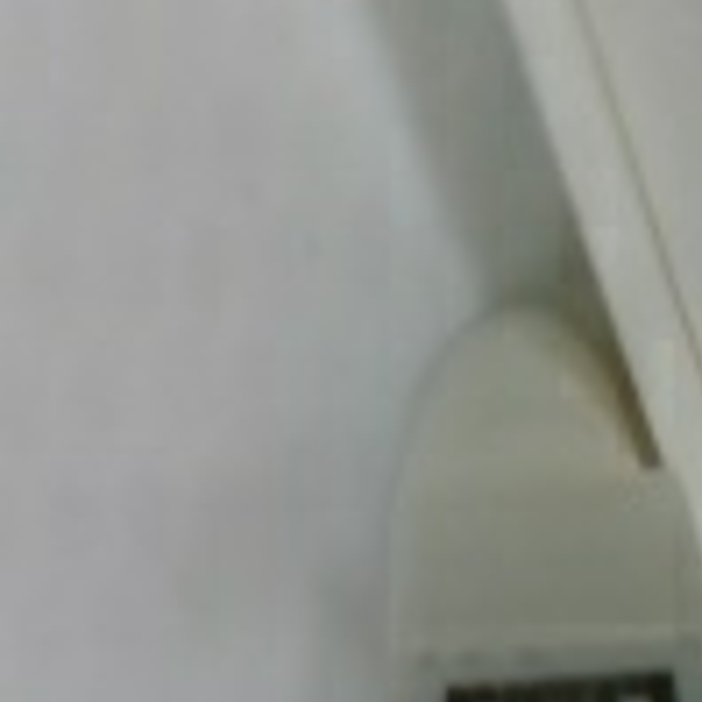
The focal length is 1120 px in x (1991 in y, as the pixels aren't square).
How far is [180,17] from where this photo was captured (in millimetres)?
142

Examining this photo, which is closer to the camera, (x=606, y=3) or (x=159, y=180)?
(x=606, y=3)

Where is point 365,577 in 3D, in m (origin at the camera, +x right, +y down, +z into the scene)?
(0.002, 0.017, 0.153)

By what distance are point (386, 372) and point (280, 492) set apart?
17 mm

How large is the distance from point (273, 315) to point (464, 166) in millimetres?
27

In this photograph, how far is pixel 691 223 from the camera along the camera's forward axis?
4.61 inches

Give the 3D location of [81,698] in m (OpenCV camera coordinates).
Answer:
(-0.035, 0.026, 0.157)

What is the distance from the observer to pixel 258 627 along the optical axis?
0.154 m

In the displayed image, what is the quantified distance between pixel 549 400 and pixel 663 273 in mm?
20

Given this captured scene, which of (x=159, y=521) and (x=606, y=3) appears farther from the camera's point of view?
(x=159, y=521)

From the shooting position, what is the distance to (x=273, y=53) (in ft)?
0.467

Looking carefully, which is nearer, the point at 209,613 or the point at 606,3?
the point at 606,3

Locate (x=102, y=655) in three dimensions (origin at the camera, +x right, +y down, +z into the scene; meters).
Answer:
(-0.033, 0.023, 0.156)

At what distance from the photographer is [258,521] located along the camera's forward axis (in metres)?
0.152

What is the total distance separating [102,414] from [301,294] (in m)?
0.027

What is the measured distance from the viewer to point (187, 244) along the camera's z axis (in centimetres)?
14.7

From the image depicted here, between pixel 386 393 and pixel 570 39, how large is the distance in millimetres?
44

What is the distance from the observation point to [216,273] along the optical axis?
5.79 inches

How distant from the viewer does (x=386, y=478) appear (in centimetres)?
15.0

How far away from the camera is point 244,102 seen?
143mm
